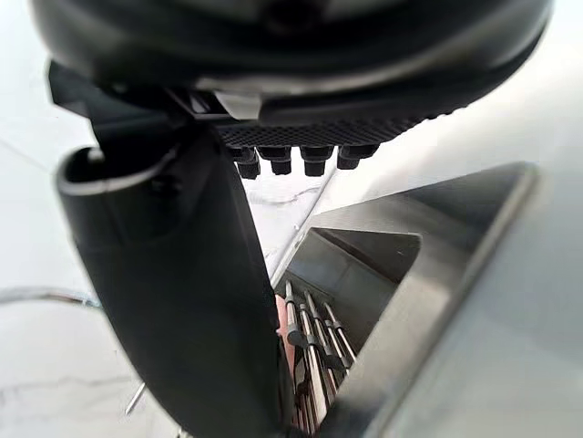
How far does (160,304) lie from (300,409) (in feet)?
0.33

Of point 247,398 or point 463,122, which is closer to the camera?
point 247,398

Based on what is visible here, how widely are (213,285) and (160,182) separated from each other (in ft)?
0.08

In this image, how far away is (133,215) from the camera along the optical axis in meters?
0.05

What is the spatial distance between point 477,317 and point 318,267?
251 mm

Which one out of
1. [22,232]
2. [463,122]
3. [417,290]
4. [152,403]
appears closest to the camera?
[417,290]

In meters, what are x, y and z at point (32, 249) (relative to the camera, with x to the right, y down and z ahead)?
(-0.405, 0.042, 0.425)

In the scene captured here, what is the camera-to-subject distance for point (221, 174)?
62mm

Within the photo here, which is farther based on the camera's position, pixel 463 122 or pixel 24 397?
pixel 24 397

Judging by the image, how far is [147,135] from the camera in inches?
2.06

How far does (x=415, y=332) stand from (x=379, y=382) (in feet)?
0.05

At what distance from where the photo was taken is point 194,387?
0.218 feet

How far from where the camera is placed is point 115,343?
1.777 feet

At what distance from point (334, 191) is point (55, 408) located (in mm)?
690

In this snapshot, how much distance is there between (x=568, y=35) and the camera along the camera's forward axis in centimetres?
9.8

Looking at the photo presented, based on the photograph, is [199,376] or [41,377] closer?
[199,376]

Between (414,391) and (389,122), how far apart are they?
6.5 cm

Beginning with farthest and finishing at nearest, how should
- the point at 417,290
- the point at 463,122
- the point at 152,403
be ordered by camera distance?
the point at 152,403, the point at 463,122, the point at 417,290

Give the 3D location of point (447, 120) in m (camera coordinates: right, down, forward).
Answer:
(0.084, -0.056, 0.152)

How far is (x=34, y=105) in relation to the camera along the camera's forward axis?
0.41 metres

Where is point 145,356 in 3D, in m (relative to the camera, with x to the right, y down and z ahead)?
(-0.032, 0.029, 0.060)

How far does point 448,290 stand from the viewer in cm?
6.5

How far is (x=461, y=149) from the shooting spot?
0.400ft
